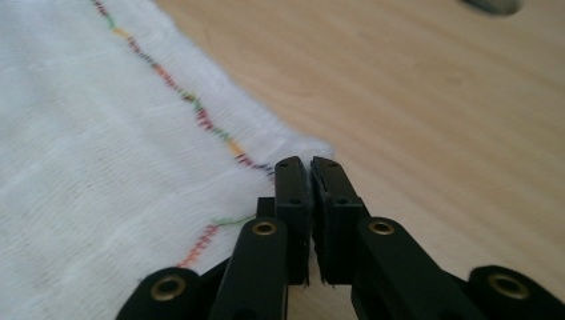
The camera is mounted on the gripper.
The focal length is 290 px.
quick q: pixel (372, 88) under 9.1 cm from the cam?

No.

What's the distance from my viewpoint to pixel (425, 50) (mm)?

182 mm.

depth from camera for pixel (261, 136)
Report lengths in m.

0.136 m.

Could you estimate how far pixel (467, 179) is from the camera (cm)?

14.1 cm.

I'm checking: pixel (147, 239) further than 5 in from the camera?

No.

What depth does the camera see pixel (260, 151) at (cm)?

13.2 cm.

